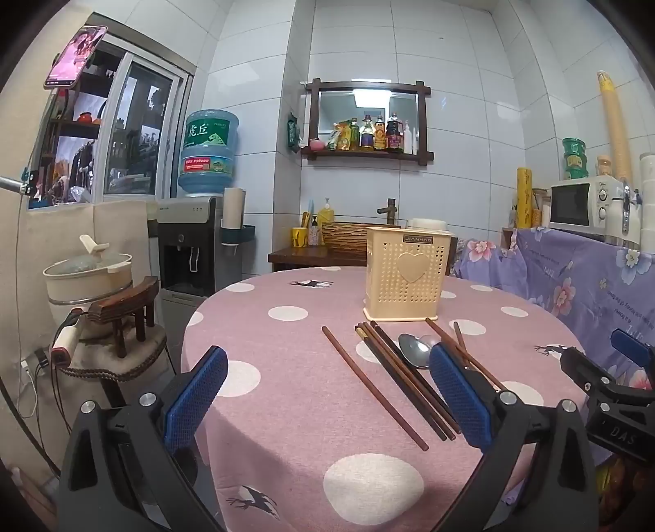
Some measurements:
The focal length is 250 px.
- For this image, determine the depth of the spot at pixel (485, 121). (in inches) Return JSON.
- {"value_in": 45.1}
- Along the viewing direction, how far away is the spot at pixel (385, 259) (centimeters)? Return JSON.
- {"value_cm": 38.9}
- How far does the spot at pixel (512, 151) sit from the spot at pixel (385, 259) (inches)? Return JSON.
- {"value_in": 60.8}
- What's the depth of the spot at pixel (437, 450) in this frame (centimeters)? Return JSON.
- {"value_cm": 15.1}
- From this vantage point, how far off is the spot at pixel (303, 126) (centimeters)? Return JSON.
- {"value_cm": 135.5}
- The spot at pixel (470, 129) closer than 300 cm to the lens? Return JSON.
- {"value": true}
